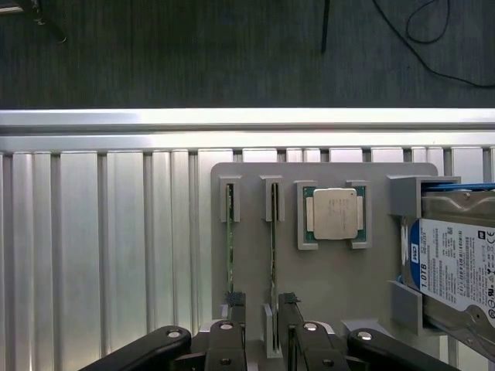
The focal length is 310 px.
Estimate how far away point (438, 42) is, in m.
1.181
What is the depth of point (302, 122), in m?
0.278
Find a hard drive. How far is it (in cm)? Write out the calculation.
Location: (447, 245)
Edges: (448, 190), (448, 333)
Size in the image = 333 - 190 = 143 px
Physical size: about 10.1 cm
Depth = focal length * physical size / size in the image = 310 * 10.1 / 143 = 21.9 cm
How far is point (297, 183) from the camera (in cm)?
26.0
